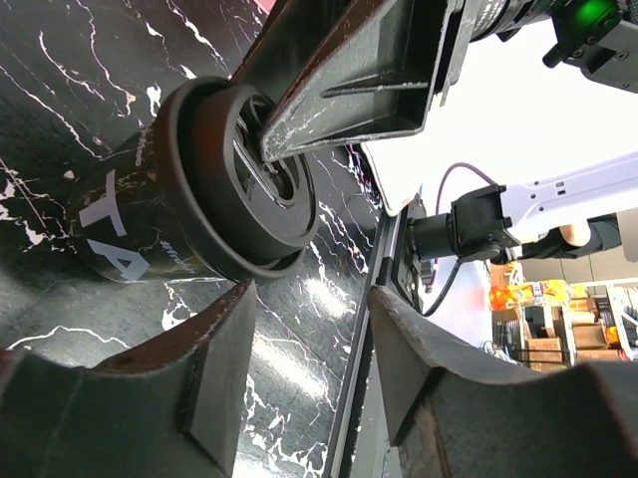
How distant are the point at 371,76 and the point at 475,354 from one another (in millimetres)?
132

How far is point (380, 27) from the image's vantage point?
0.516 ft

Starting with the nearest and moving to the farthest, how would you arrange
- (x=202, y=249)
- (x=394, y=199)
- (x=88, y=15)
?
(x=202, y=249), (x=88, y=15), (x=394, y=199)

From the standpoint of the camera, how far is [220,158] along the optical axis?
0.430 feet

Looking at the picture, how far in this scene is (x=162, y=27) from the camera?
0.266 m

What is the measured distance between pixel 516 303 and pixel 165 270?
103.7 centimetres

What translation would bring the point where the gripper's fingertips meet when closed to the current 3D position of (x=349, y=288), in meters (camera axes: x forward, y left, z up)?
(0.270, -0.033, -0.030)

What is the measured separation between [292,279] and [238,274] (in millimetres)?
194

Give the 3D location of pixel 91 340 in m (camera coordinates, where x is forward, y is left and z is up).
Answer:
(0.192, 0.115, -0.049)

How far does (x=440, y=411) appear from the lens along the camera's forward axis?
0.222 feet

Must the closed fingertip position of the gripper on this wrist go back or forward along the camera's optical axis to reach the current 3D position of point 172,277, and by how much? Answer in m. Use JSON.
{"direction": "forward", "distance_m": 0.025}

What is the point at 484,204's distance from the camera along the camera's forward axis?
0.499m

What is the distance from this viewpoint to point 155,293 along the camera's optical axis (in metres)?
0.227

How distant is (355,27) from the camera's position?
0.482 feet

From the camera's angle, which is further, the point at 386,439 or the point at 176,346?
the point at 386,439

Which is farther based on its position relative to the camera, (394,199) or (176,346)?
(394,199)

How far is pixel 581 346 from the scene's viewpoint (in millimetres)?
3501

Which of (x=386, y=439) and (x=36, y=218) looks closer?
(x=36, y=218)

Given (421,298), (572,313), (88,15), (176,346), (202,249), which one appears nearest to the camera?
(176,346)

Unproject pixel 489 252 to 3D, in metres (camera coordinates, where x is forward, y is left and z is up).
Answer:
(0.502, -0.220, -0.013)

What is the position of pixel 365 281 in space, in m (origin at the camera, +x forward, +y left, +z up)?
(0.455, -0.052, -0.045)

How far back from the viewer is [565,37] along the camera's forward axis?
223mm

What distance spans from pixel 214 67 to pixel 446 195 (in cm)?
56.9

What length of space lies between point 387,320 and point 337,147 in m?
0.364

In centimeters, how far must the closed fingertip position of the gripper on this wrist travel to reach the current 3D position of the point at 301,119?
7.3

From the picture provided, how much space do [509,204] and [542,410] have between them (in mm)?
483

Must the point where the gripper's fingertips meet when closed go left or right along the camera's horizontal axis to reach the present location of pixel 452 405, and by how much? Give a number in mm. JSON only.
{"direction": "right", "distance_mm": 23}
